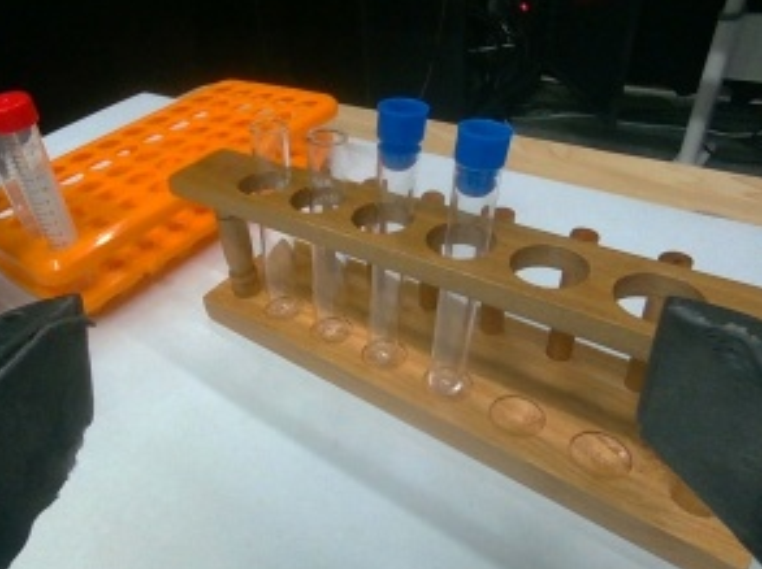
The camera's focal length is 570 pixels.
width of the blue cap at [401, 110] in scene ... 0.014 m
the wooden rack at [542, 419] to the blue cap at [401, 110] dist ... 0.125 m
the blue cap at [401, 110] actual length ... 0.021 m
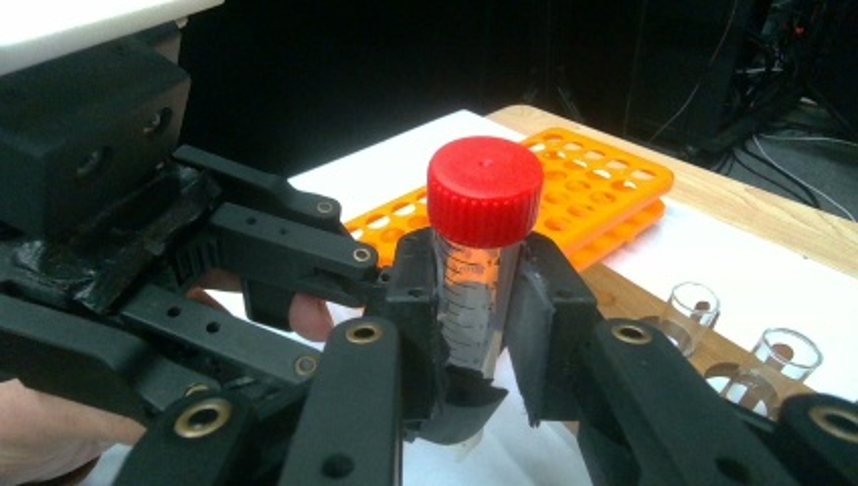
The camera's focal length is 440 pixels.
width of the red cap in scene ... 0.016 m
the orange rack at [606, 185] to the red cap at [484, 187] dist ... 0.290 m
